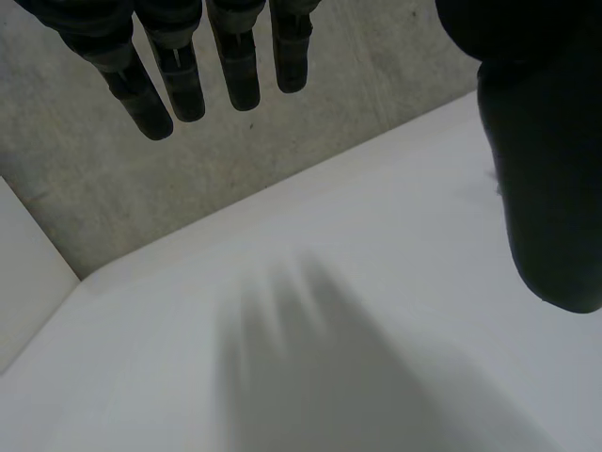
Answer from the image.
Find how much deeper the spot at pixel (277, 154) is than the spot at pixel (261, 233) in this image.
approx. 6.2 inches
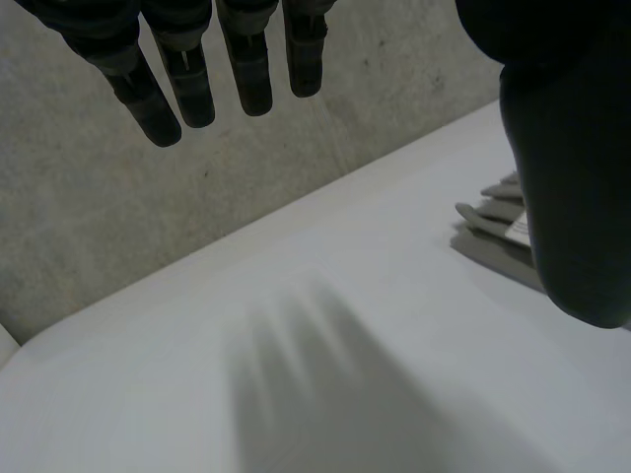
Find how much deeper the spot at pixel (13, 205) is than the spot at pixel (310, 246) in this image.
approx. 2.7 inches
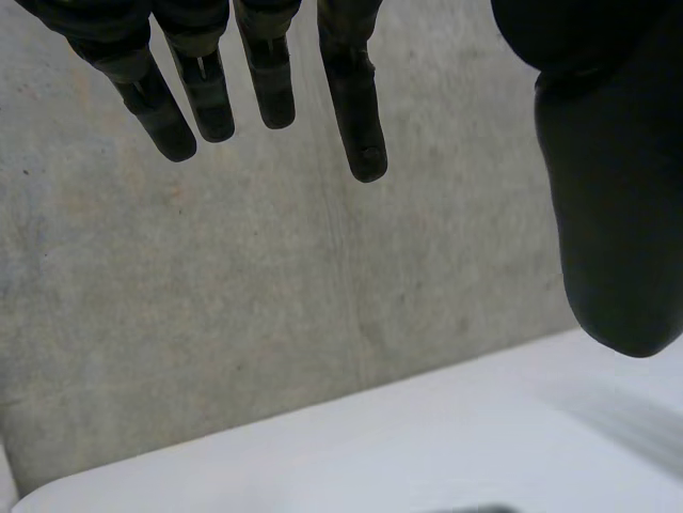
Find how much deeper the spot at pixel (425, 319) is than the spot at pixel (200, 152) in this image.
approx. 4.8 inches
